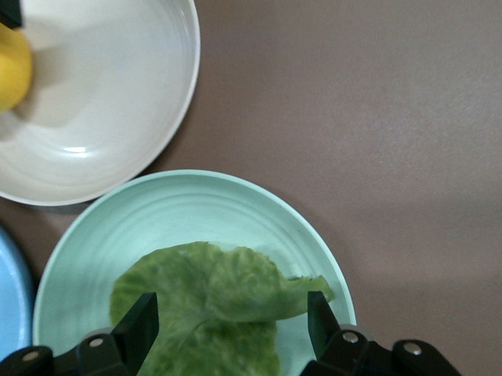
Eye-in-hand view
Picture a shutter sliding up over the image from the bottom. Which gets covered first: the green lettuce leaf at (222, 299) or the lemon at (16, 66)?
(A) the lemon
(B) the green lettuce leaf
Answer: B
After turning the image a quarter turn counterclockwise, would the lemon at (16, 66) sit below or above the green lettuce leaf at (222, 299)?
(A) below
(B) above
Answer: A
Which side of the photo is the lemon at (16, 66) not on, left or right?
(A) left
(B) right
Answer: B
